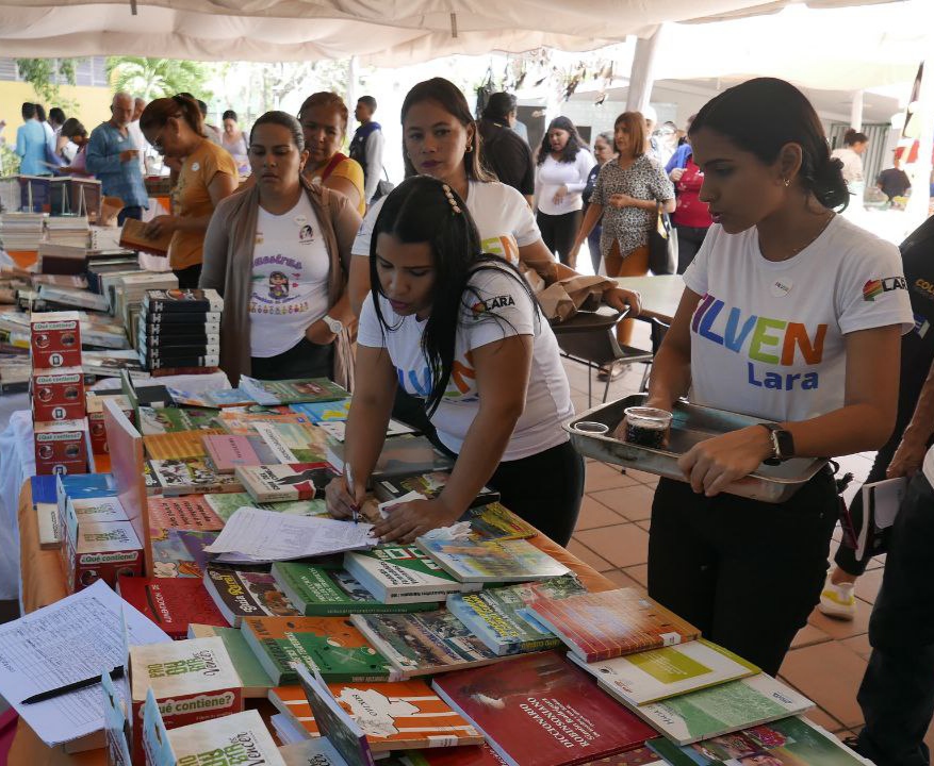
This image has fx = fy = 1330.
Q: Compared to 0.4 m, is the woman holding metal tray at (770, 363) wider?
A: no
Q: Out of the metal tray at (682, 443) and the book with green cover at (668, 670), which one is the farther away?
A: That would be the metal tray.
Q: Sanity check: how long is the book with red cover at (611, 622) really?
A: Best guess, 0.23 m.
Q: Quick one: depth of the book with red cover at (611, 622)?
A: 1.81 m from the camera.
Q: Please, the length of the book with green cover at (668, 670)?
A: I'd say 0.24 m.
